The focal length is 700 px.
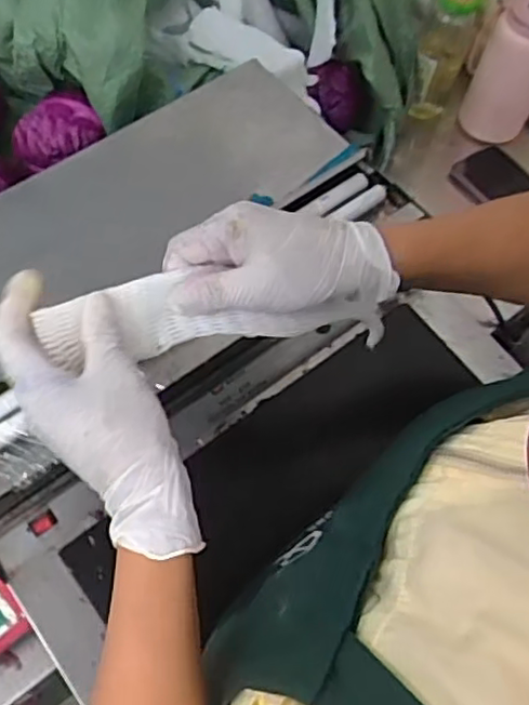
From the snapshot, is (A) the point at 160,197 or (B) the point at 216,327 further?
(A) the point at 160,197

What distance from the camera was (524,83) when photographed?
2.855 feet

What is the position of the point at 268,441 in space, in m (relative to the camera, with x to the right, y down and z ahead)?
(0.004, 0.097, 0.772)

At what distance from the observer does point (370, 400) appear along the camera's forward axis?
0.780m

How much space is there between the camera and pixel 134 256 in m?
0.598

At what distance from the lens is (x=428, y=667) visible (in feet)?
0.797

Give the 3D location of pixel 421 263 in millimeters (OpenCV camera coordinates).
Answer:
(95, -55, 440)

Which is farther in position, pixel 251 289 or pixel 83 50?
pixel 83 50

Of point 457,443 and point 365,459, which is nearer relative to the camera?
point 457,443

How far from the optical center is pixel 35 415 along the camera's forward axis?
0.365 m

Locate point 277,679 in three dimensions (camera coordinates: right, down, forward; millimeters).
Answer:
(5, 136, 296)

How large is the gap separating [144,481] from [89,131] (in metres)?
0.489

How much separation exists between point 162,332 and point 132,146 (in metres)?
0.287

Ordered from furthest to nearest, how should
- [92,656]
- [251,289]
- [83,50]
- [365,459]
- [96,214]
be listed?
[365,459] > [83,50] > [96,214] > [92,656] > [251,289]

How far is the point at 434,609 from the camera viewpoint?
0.257 meters

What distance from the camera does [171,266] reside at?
0.428 m

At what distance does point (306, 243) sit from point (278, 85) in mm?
366

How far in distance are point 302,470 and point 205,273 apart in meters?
0.411

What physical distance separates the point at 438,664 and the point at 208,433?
1.276 ft

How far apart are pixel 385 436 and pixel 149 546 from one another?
490mm

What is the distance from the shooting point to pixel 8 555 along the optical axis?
535 millimetres

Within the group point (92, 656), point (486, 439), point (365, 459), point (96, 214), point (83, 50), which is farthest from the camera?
point (365, 459)

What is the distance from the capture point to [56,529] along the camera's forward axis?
54.6 centimetres
